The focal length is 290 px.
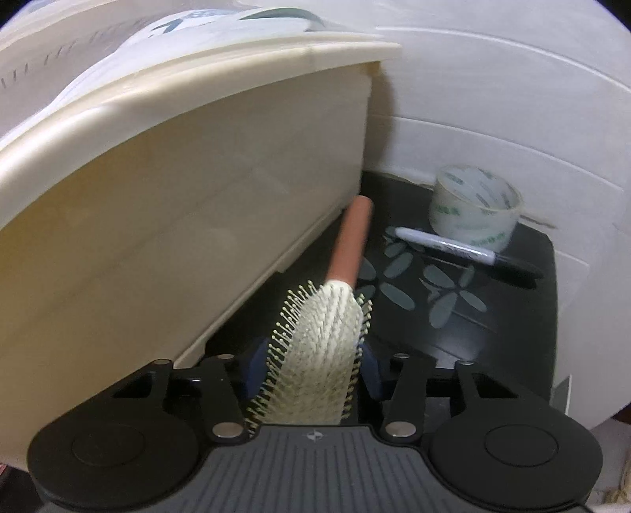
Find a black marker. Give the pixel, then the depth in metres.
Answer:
(469, 248), 0.225 metres

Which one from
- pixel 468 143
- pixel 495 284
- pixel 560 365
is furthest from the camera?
pixel 560 365

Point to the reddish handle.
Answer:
(352, 240)

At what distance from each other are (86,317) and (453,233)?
0.877 feet

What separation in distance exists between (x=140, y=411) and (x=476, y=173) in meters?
0.32

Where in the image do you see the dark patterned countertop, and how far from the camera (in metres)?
(453, 327), 0.189 metres

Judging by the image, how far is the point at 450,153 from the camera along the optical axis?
0.28 meters

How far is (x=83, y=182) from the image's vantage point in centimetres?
7.3

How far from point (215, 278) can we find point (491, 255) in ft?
0.70

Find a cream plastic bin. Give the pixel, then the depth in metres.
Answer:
[177,205], 0.122 metres

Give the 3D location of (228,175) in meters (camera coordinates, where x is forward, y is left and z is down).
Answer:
(0.143, 0.046, -0.052)

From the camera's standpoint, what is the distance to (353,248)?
0.22m

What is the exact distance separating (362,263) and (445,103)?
0.624 feet

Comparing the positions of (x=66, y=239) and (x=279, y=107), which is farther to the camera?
(x=279, y=107)

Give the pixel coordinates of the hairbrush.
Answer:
(315,355)

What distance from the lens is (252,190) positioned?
0.548 feet

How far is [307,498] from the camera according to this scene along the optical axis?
0.136ft

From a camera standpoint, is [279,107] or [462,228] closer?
[279,107]

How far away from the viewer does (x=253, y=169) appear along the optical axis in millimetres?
158

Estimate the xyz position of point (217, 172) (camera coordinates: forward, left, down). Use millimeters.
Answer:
(134, 50, -51)

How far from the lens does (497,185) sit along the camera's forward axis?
24.7 centimetres

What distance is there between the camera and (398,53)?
19.4 centimetres
